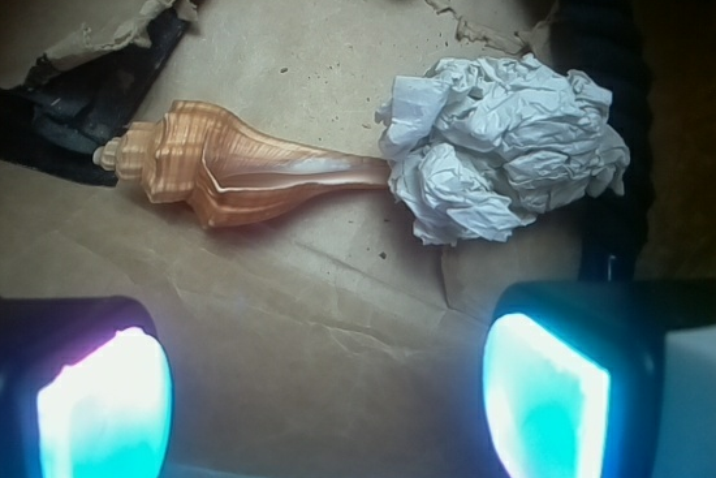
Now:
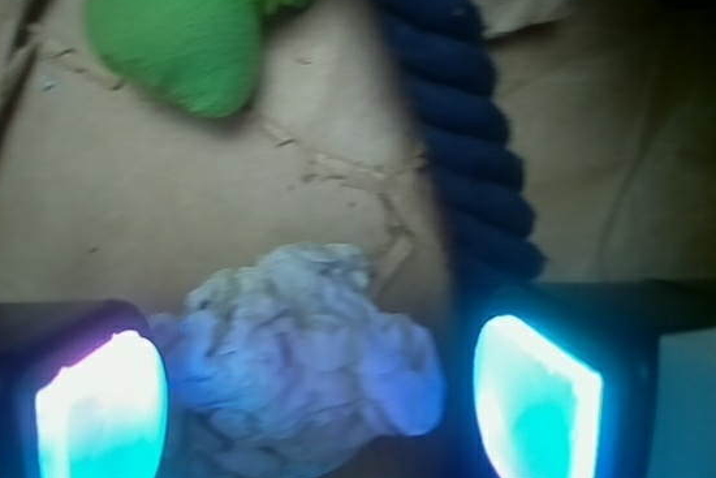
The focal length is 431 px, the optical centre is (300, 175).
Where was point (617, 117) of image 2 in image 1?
out of view
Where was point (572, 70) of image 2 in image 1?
out of view
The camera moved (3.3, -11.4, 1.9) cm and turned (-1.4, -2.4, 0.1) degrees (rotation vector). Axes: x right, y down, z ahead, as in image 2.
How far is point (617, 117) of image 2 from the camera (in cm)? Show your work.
Match in image 1: out of view, so can't triangulate
Estimated depth ≈ 9.5 cm
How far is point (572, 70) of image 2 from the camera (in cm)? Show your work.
Match in image 1: out of view, so can't triangulate
Estimated depth ≈ 9.5 cm
